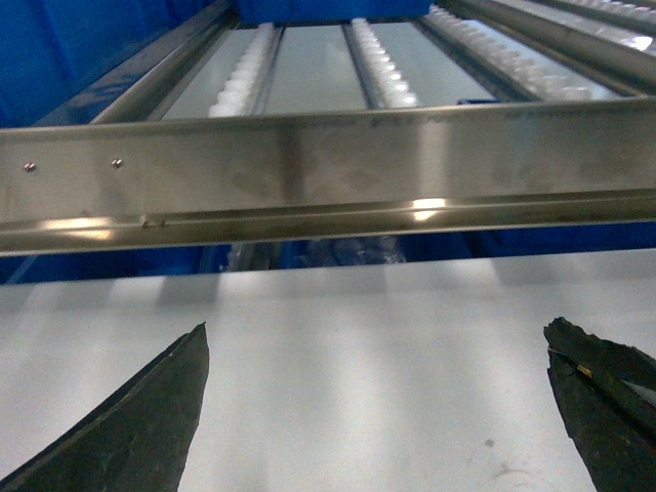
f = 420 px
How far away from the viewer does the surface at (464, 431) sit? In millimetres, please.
The camera is 292 millimetres from the surface at (464, 431).
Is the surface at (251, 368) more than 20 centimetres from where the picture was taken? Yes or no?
Yes.
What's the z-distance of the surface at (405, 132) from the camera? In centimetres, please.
26.0 centimetres from the camera.
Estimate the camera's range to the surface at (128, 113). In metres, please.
I'd say 0.308 metres.
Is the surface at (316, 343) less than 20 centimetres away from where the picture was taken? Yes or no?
No.
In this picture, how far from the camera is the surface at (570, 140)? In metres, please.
Estimated at 0.270 metres.
